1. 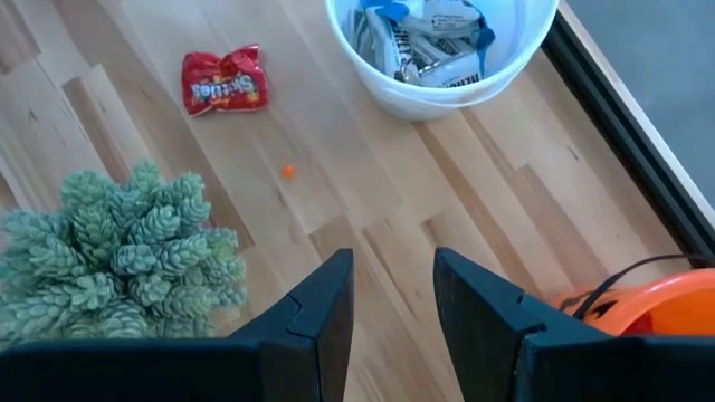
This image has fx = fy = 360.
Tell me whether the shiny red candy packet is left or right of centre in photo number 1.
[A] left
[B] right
A

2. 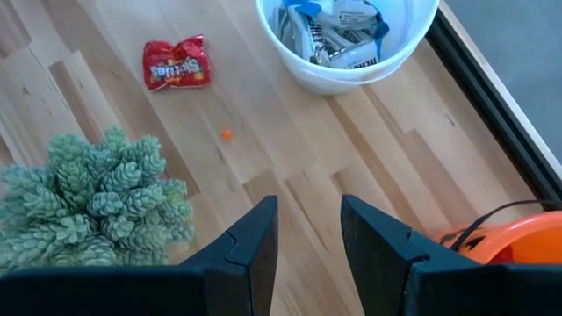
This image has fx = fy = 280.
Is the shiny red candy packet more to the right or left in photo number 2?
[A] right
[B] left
B

